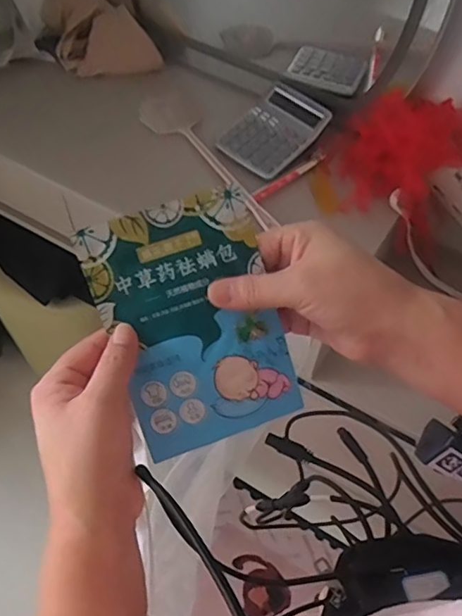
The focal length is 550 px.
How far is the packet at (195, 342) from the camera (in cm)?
35.0
